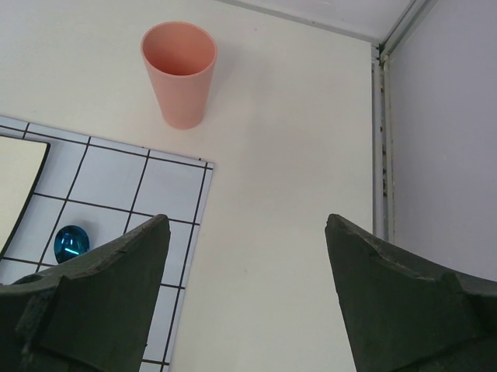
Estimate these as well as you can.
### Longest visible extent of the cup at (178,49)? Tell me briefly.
The longest side of the cup at (178,49) is approximately 0.134 m.

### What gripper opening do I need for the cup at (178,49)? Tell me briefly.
For the cup at (178,49), the width is 0.081 m.

